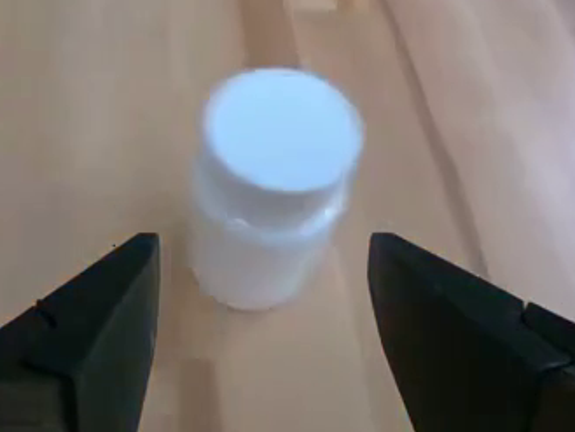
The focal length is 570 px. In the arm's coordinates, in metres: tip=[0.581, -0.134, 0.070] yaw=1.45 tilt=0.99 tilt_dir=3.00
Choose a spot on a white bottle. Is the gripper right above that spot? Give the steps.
White bottle: at (284, 126)
Going straight down, the gripper lands at: (248, 375)
Gap right in the picture ~ 0.003 m
Gap up in the picture ~ 0.034 m
Picture right, in the arm's axes = (cos(yaw), sin(yaw)) = (cos(1.45), sin(1.45)) = (0.121, 0.993)
Picture up, in the arm's axes = (-sin(yaw), cos(yaw)) = (-0.993, 0.121)
Move = gap right * picture right + gap up * picture up = 0.003 * (0.121, 0.993) + 0.034 * (-0.993, 0.121) = (-0.033, 0.007) m
Target = tip + move = (0.581, -0.134) + (-0.033, 0.007) = (0.548, -0.127) m
Distance to move = sqrt((-0.033)**2 + 0.007**2) = 0.034 m
Lined up (within 0.02 m)? 0.034 >= 0.02, so no
